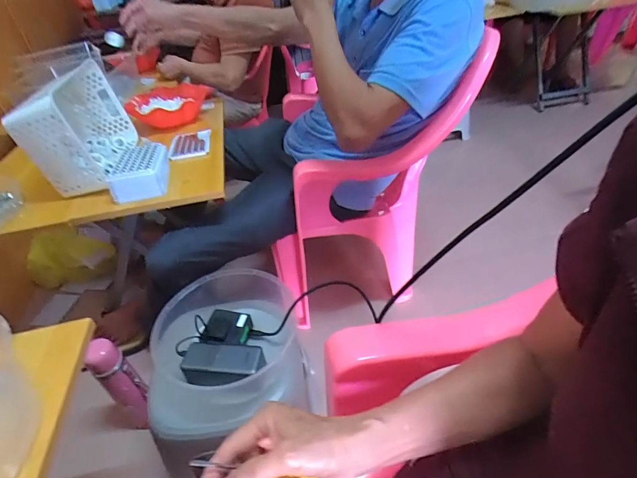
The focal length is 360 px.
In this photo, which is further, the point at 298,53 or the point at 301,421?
the point at 298,53

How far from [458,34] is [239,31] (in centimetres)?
63.5

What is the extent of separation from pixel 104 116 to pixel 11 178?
257 mm

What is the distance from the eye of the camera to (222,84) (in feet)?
4.09

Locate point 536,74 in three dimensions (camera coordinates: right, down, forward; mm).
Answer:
(1254, -949, 2151)

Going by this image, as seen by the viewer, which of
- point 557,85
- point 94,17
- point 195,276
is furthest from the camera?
point 557,85

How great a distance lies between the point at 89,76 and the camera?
0.81m

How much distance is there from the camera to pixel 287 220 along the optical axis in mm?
795

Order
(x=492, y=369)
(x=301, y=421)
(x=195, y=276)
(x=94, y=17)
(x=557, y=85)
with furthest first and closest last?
1. (x=557, y=85)
2. (x=94, y=17)
3. (x=195, y=276)
4. (x=492, y=369)
5. (x=301, y=421)

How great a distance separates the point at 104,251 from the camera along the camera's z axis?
1.14 meters

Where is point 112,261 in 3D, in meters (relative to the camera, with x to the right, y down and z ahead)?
(-0.692, 0.077, 1.157)

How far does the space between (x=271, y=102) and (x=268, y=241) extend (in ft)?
6.63

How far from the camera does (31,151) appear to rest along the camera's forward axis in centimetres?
62.3

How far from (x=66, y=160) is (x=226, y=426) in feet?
1.85

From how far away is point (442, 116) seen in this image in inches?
28.39

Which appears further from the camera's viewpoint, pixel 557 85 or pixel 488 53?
pixel 557 85

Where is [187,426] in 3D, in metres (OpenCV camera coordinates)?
(-0.204, 0.292, 0.543)

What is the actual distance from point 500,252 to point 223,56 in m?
1.15

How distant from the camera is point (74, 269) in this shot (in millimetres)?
1125

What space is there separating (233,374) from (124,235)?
0.56 m

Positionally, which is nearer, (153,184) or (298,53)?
(153,184)

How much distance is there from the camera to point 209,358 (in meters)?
0.58

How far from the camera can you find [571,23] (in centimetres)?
214.4
